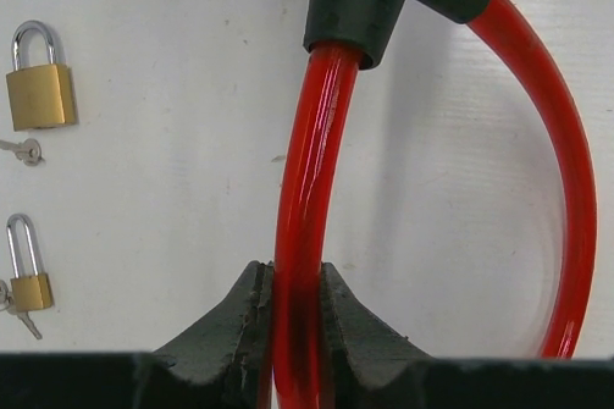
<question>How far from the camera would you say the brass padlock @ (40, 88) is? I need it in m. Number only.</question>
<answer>0.316</answer>
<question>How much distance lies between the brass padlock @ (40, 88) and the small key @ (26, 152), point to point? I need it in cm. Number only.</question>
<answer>5.3</answer>
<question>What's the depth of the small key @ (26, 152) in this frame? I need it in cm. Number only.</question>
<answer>34.2</answer>
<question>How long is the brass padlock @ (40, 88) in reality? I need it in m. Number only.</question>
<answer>0.074</answer>
